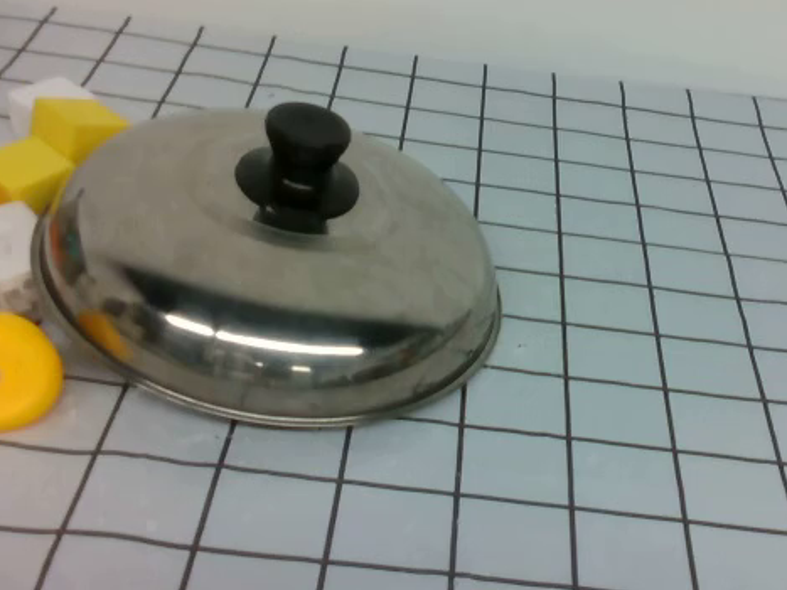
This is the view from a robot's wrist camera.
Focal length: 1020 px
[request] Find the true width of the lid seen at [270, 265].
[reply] The lid seen at [270, 265]: about 20.5 centimetres.
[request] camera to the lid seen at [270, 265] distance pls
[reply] Somewhere near 43.2 centimetres.
